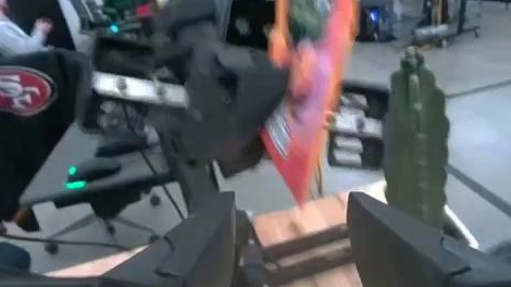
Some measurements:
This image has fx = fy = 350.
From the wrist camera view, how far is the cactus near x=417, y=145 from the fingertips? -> Around 0.299m.
